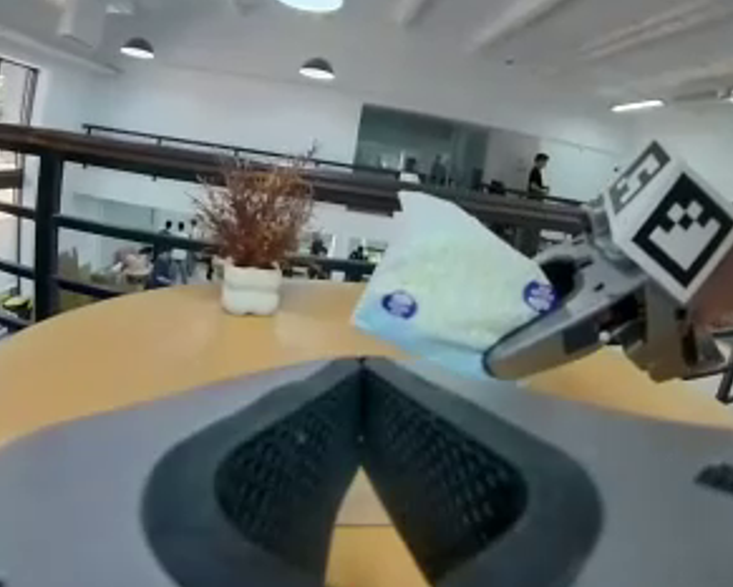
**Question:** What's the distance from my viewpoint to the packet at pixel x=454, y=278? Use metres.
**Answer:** About 0.25 m.

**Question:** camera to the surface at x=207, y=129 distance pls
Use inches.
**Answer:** 185 in.

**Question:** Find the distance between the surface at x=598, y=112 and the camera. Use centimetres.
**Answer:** Roughly 496 cm from the viewpoint.

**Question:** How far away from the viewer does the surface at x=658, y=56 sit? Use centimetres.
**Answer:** It's roughly 342 cm from the lens.

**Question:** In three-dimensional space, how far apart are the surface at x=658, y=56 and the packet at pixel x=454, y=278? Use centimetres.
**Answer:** Around 553 cm, point to point.

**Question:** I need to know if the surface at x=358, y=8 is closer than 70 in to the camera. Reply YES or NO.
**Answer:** NO

